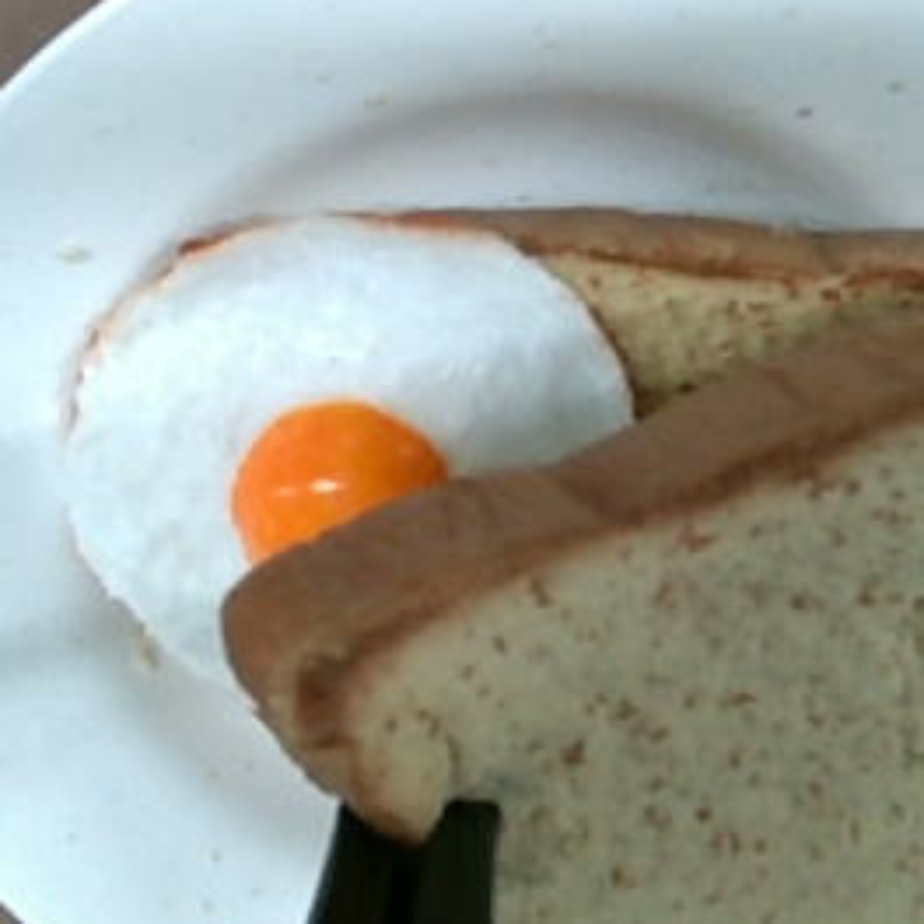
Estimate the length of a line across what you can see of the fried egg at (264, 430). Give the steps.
Actual size ≈ 8.7 cm
Opposite edges: (82, 550), (527, 258)
Size in pixels = √((527 − 82)² + (550 − 258)²) = 532 px
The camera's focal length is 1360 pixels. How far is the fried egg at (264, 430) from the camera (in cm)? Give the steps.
Depth = focal length × actual size ÷ size in pixels = 1360 × 8.7 ÷ 532 = 22.2 cm
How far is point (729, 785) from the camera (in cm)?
17.0
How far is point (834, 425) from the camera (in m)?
0.166
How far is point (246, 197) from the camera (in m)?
0.211
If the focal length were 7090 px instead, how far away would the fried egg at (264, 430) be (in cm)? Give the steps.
Depth = focal length × actual size ÷ size in pixels = 7090 × 8.7 ÷ 532 = 115.9 cm
